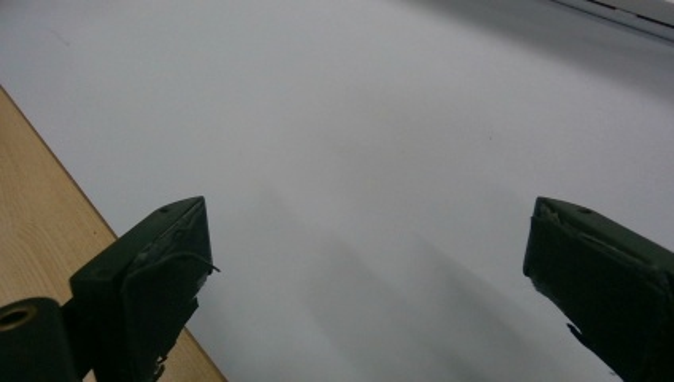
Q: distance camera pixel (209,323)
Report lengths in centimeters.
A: Along the camera's viewing axis, pixel (209,323) is 12.9 cm out.
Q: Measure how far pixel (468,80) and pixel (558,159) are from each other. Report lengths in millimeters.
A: Between pixel (468,80) and pixel (558,159), the distance is 58 mm.
